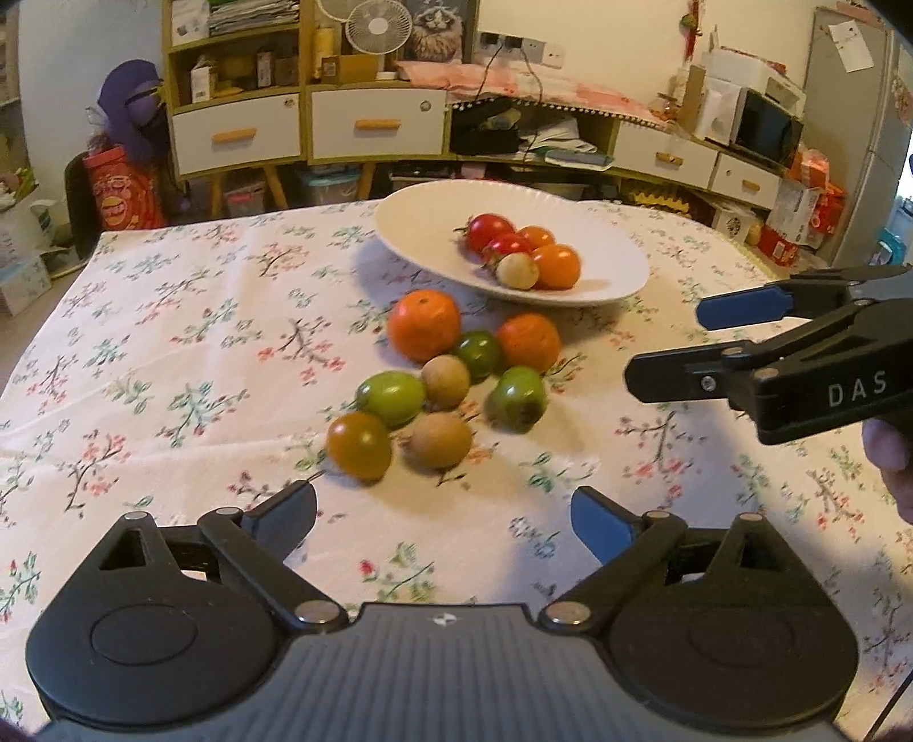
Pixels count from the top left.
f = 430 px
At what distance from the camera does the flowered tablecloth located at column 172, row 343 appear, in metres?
0.243
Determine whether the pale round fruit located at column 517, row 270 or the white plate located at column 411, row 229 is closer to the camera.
pale round fruit
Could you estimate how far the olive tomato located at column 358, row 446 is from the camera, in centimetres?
18.2
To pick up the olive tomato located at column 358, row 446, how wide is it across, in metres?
0.032
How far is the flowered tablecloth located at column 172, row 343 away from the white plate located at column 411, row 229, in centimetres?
19.5
